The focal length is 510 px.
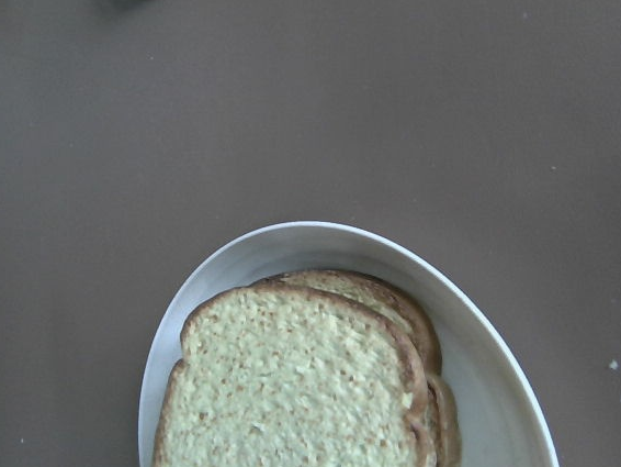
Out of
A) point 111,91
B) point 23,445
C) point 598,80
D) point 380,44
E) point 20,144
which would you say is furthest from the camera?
point 20,144

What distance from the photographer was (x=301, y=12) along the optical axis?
0.255 metres

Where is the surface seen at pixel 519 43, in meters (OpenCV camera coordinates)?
(0.080, -0.072, 0.196)

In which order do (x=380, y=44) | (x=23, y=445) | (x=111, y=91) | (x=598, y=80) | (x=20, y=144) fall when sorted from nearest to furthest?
1. (x=598, y=80)
2. (x=380, y=44)
3. (x=111, y=91)
4. (x=23, y=445)
5. (x=20, y=144)

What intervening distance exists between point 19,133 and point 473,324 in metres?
0.386

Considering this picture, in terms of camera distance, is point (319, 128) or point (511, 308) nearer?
point (511, 308)

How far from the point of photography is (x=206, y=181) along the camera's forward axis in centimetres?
28.5

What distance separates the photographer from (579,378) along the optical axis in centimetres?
17.7

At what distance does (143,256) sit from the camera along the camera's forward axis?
31.2 cm

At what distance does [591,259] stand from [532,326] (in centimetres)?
3.1

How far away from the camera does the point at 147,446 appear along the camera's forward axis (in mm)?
262

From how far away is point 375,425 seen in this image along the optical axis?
0.180 metres

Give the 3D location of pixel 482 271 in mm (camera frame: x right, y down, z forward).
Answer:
(67, 15, 198)

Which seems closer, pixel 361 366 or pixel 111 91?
pixel 361 366

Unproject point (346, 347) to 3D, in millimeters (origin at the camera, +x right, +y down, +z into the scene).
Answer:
(13, 43, 191)

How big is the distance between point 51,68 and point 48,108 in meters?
0.030

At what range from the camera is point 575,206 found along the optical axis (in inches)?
7.15

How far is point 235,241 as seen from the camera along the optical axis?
0.232 metres

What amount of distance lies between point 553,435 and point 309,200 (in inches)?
5.50

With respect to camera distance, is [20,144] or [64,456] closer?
[64,456]

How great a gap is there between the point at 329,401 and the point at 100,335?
0.675 ft

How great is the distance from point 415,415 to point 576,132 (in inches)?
4.58

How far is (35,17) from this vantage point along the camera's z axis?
401 mm
